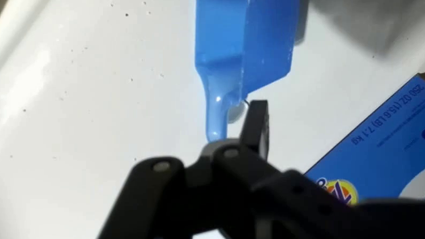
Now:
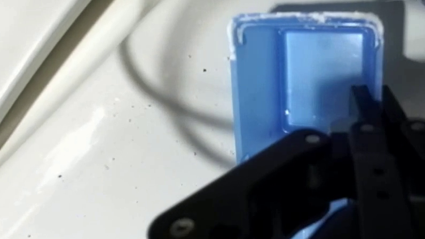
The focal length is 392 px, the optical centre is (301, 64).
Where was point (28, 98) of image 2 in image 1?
out of view
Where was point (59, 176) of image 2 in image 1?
[24, 110]
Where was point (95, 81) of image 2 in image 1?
[35, 34]
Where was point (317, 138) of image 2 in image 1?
on the gripper
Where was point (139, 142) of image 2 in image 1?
[84, 76]
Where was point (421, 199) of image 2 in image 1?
on the gripper
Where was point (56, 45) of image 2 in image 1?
out of view
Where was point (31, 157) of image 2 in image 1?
out of view
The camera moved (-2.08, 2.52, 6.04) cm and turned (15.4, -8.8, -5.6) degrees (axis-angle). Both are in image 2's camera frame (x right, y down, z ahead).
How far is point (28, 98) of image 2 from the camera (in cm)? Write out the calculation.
Same point in image 1: out of view, so can't triangulate
Depth by eye: about 20.1 cm
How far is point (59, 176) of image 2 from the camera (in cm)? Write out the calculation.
Same point in image 1: (24, 110)
Lens distortion: small
With the camera's turn undone = (24, 110) rotated by (-15.4, 8.8, 5.6) degrees = (85, 189)
Shift in x = 85 - 59 = 26 px
Pixels from centre = 85 - 301 = -216 px
Depth = (focal length * move right - pixels from centre * move ahead) / shift = (392 * (-2.08) - (-216) * 6.04) / 26 = (-815.36 - (-1304.64)) / 26 = 489.28 / 26 = 18.8 cm
